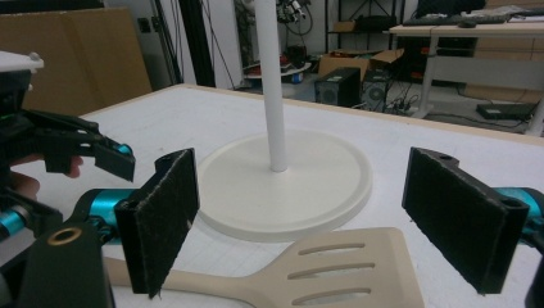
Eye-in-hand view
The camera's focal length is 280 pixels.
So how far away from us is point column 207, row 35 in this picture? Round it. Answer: It's about 1.62 meters away.
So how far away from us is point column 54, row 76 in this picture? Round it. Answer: It's about 1.63 meters away.
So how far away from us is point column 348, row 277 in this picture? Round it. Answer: It's about 0.17 meters away.
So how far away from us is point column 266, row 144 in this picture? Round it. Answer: It's about 0.38 meters away.
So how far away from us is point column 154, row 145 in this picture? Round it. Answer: It's about 0.45 meters away.
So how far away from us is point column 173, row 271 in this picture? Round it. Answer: It's about 0.23 meters away.
